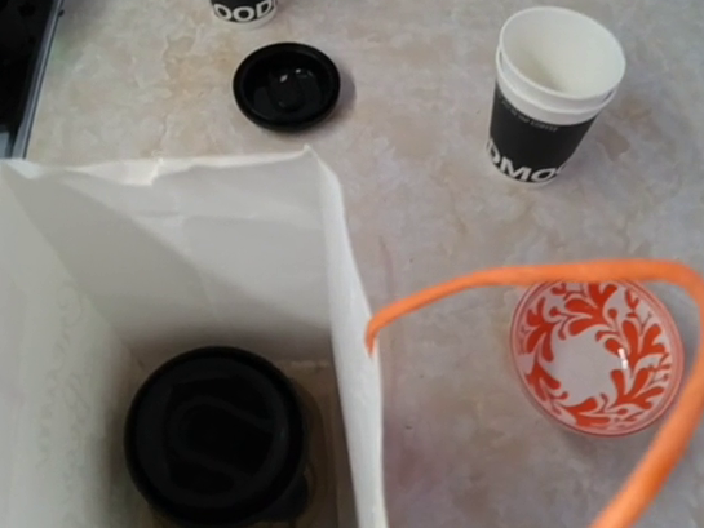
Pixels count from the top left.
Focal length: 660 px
Tell me whether the little dish at column 594, row 353 is closer to the camera than point column 700, row 156. Return JSON.

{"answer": true}

Which is further into the scene, point column 490, row 289 or the lidded cup at column 215, row 435? Return JSON.

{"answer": "point column 490, row 289"}

Need depth of point column 237, row 22 from the camera. In cm, please. Round it. Return JSON.

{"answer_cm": 60}

Could you check if point column 362, row 159 is closer to the camera than 22 centimeters? Return JSON.

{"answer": false}

Where along the depth axis is point column 23, row 502, counting from the camera? In cm, please. Round it. Return JSON.

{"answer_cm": 22}

How far does the lidded cup at column 215, row 435 sit from point column 229, row 80? In cm, please. Round it. Return JSON.

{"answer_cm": 37}

How much distance separates the camera from point column 522, row 80? In cm, please. Round it. Return JSON.

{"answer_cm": 41}

From where this photo was taken, how far away is point column 229, row 80? In cm, please. Round it. Return JSON.

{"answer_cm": 57}

